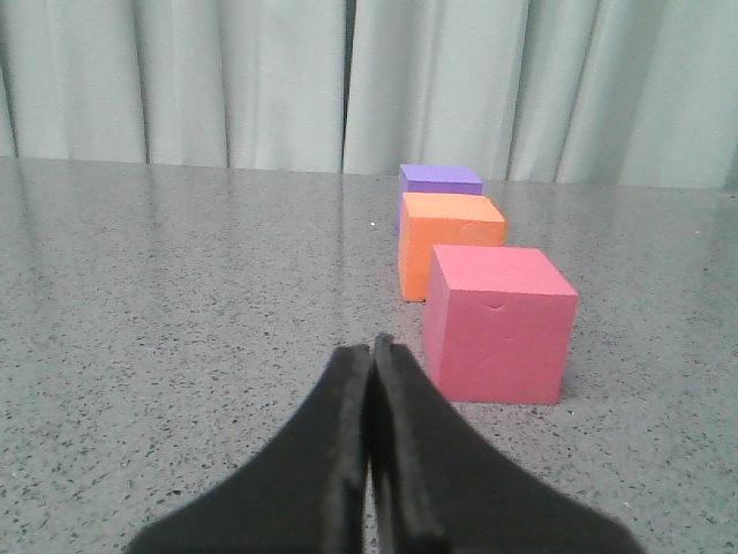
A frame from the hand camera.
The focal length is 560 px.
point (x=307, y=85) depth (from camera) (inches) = 27
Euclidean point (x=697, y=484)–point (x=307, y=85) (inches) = 23
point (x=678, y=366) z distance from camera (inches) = 13
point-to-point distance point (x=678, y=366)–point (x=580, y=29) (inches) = 19
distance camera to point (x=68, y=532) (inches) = 8
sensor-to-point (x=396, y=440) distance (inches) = 3
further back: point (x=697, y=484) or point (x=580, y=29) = point (x=580, y=29)
